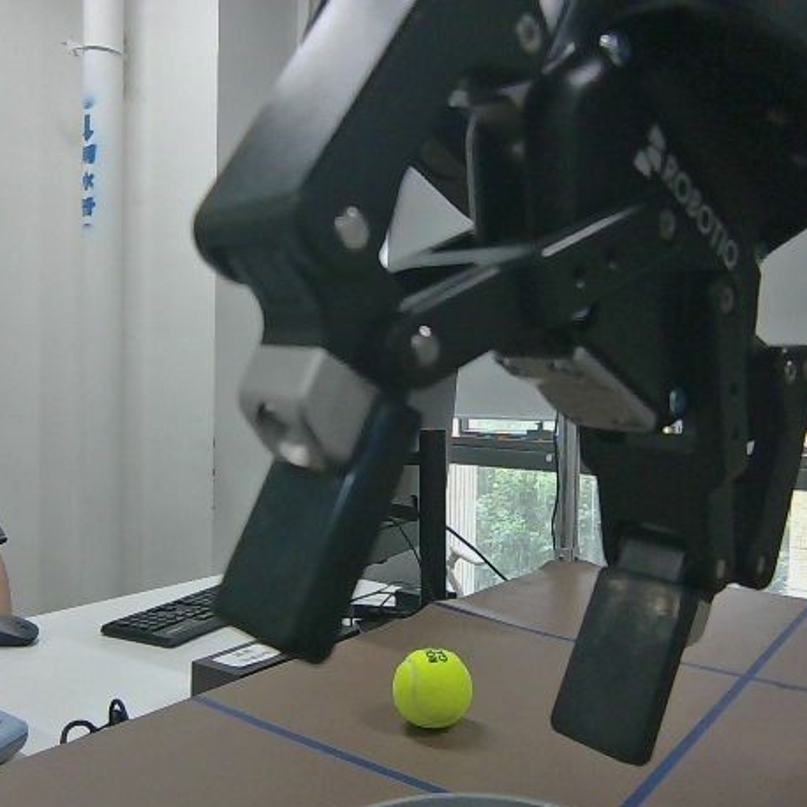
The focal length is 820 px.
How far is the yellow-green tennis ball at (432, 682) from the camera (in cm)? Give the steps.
Real size ≈ 6.4 cm
Opposite edges: (432, 649), (432, 728)
Size in pixels = 728 − 649 = 79 px
Distance = focal length × real size / size in pixels = 820 × 6.4 / 79 = 66.4 cm
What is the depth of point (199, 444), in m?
2.447
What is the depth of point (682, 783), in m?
0.614
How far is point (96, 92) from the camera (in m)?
2.459
